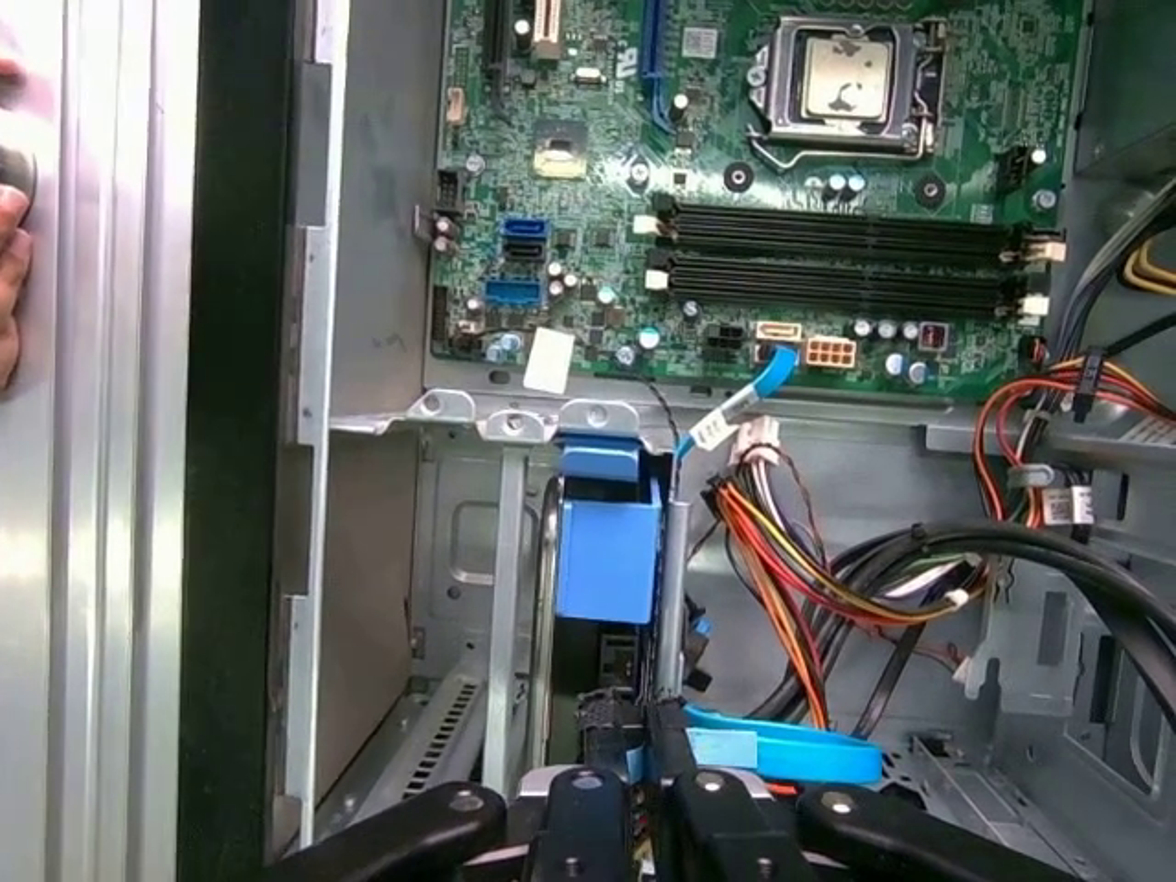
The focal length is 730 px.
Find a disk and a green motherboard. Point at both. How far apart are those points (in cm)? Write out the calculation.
Disk: at (607, 554), depth ~ 16.1 cm
Green motherboard: at (735, 276), depth ~ 28.9 cm
Offset in the image plane ~ 10.7 cm
Depth offset = 28.9 - 16.1 = 12.8 cm
Straight-line distance = sqrt(offset in the image plane**2 + depth offset**2) = sqrt(10.7**2 + 12.8**2) = 16.7 cm
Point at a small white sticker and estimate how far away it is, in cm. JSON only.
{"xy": [546, 361], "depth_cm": 24.5}
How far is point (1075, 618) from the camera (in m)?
0.252
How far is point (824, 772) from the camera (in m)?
0.166
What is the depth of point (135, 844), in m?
0.345
